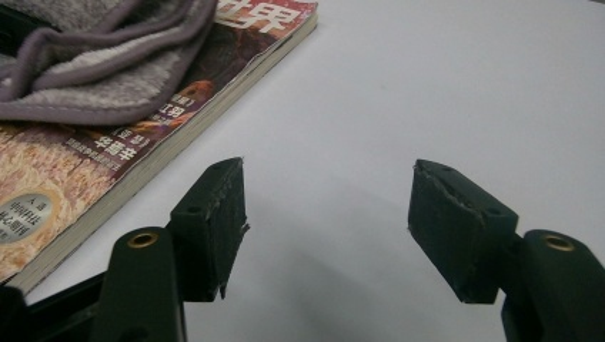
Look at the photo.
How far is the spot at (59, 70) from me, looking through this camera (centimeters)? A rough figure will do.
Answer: 15 centimeters
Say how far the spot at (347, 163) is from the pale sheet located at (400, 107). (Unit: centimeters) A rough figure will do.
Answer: 6 centimeters
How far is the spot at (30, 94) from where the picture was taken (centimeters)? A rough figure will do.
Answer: 15 centimeters
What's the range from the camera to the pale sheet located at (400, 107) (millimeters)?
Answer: 193 millimeters
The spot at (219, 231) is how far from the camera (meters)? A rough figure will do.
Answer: 0.07 meters
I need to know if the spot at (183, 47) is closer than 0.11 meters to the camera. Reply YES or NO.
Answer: NO
